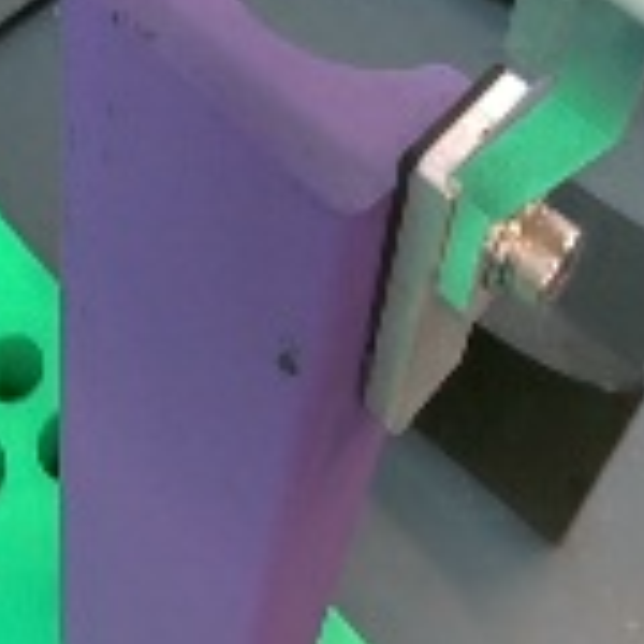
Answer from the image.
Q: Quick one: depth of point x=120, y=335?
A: 15.0 centimeters
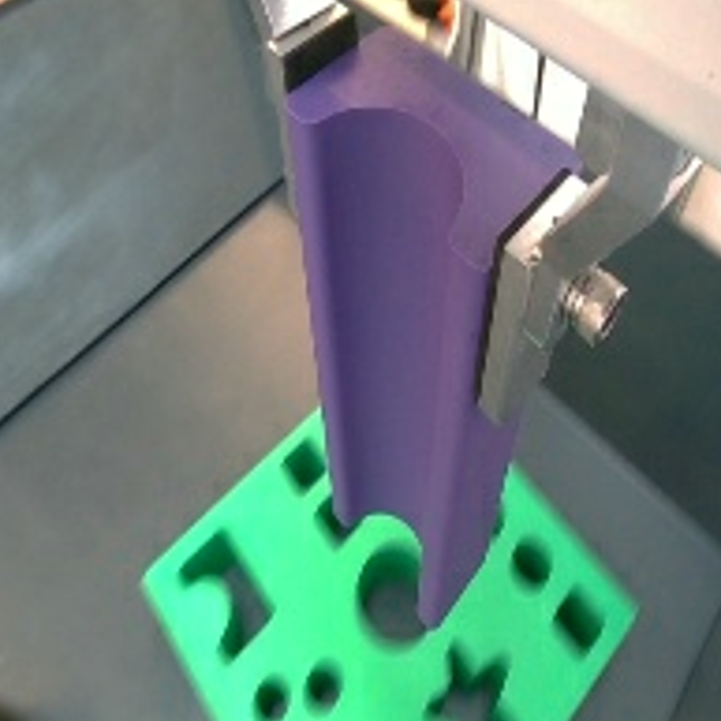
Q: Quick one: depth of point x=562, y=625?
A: 40.1 centimeters
